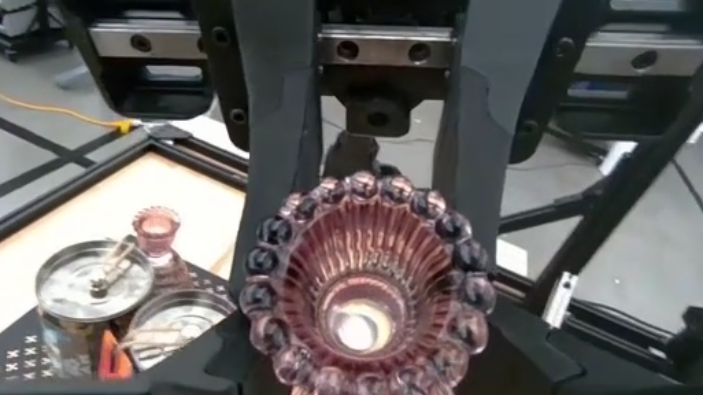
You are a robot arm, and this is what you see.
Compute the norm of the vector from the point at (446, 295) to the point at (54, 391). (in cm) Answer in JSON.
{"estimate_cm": 5.9}
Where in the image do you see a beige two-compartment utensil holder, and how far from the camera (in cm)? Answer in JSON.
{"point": null, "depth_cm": null}
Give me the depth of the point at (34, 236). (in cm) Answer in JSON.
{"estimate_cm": 58.8}
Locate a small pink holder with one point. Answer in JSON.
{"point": [155, 235]}
